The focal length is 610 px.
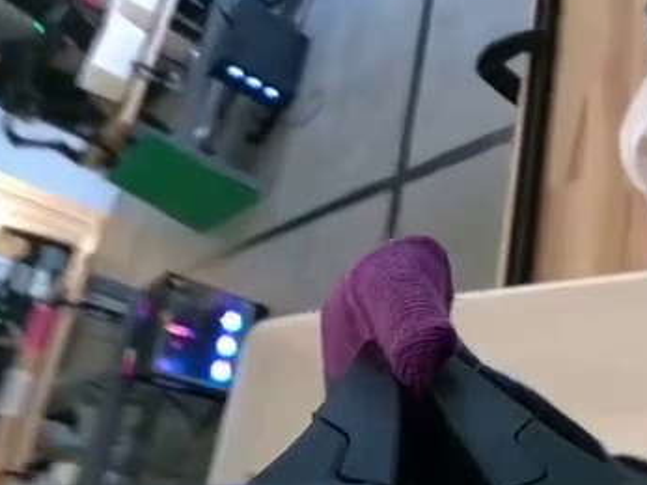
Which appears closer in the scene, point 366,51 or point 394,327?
point 394,327

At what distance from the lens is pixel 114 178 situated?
387.7cm

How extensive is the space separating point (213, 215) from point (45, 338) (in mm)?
1577

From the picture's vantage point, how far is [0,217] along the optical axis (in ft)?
15.47

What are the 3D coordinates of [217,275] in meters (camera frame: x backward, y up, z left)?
(-3.994, -0.218, 0.693)

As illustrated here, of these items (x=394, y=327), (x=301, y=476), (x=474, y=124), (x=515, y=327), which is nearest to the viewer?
(x=301, y=476)

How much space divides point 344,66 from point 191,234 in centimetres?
192.6

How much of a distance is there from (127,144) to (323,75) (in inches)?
47.89

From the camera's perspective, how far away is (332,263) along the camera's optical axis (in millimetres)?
2804

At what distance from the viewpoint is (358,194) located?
282.1 cm

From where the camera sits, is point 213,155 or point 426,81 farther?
point 213,155

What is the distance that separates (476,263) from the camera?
2.01m

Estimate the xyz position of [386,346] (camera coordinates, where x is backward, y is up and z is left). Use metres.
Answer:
(-0.094, -0.016, -0.010)

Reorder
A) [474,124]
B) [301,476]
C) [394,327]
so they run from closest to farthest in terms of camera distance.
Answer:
[301,476]
[394,327]
[474,124]

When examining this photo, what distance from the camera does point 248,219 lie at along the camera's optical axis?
3849 millimetres

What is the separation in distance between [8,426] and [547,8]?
2.72 m

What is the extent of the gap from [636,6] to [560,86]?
0.11 meters

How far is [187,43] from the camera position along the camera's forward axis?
3.69 m

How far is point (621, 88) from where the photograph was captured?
597 millimetres

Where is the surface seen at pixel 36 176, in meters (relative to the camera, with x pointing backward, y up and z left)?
(-4.889, 0.518, 2.267)

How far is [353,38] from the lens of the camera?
11.398 feet

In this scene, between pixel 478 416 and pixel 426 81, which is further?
pixel 426 81

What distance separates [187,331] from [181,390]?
0.30 m
